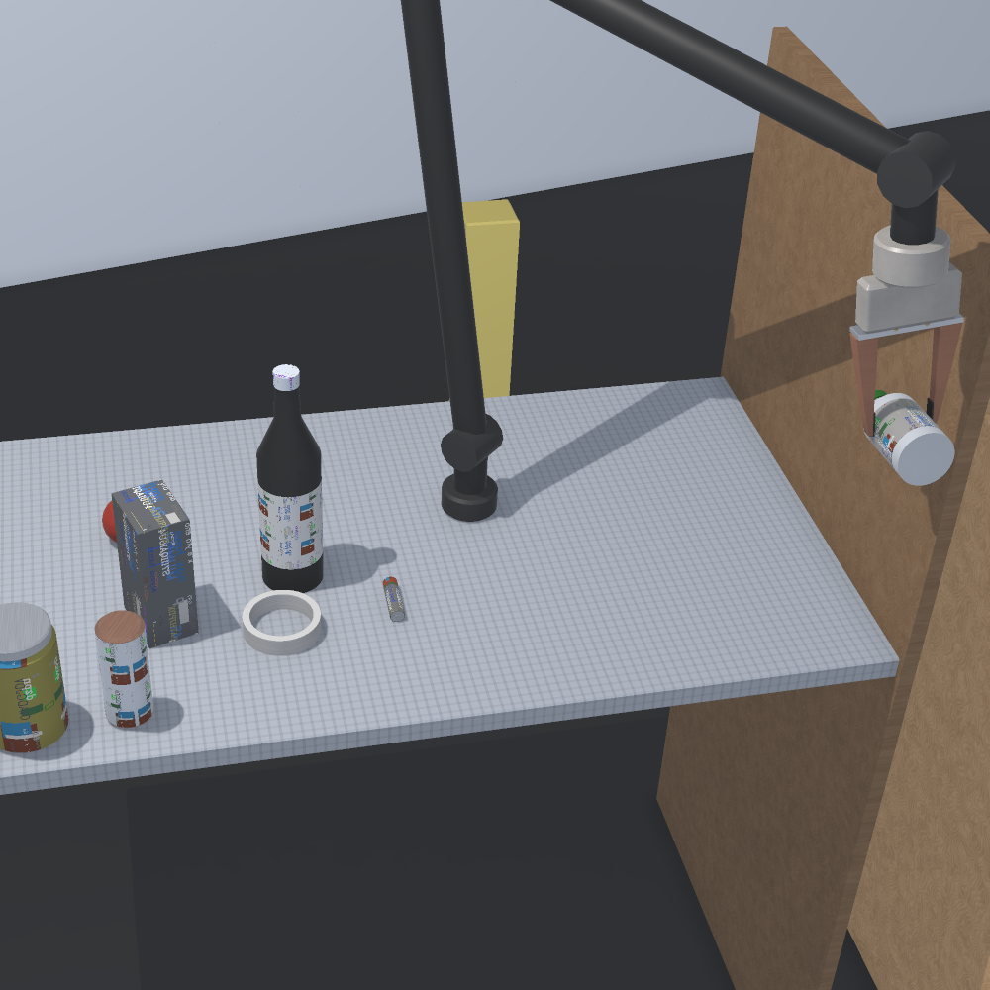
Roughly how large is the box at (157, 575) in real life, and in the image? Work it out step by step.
Actual size: about 19.3 cm
Edge pixels: (147, 483), (166, 643)
Size in pixels = sqrt((166 - 147)^2 + (643 - 483)^2) = 161 px
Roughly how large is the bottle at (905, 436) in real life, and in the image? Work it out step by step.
Actual size: about 10.6 cm
Edge pixels: (874, 402), (941, 475)
Size in pixels = sqrt((941 - 874)^2 + (475 - 402)^2) = 99 px
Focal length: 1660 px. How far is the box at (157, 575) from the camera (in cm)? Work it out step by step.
Distance from the camera = focal length * actual size / size in pixels = 1660 * 19.3 / 161 = 199.0 cm
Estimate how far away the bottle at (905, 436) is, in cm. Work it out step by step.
Distance from the camera = focal length * actual size / size in pixels = 1660 * 10.6 / 99 = 177.7 cm
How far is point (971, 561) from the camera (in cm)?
228.0
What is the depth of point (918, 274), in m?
1.632
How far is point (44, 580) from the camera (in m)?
2.045
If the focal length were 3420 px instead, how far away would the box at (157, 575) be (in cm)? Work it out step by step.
Distance from the camera = focal length * actual size / size in pixels = 3420 * 19.3 / 161 = 410.0 cm
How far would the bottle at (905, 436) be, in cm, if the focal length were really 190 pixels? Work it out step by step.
Distance from the camera = focal length * actual size / size in pixels = 190 * 10.6 / 99 = 20.3 cm
